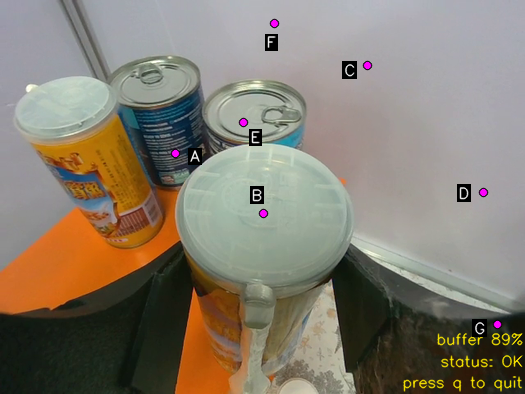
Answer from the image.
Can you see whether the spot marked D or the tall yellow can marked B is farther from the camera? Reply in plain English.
The spot marked D is farther.
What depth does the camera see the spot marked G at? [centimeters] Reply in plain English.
That's 4.4 centimetres.
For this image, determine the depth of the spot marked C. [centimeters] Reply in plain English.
43.5 centimetres, roughly.
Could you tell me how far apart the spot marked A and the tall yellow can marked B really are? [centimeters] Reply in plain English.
It comes to 21.8 centimetres.
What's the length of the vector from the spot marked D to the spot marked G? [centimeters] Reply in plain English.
Looks like 54.2 centimetres.
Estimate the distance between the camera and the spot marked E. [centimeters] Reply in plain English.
I'd estimate 25.0 centimetres.
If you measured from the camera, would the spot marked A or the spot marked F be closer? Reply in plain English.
Going with the spot marked A.
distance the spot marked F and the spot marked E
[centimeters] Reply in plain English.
Just about 28.1 centimetres.
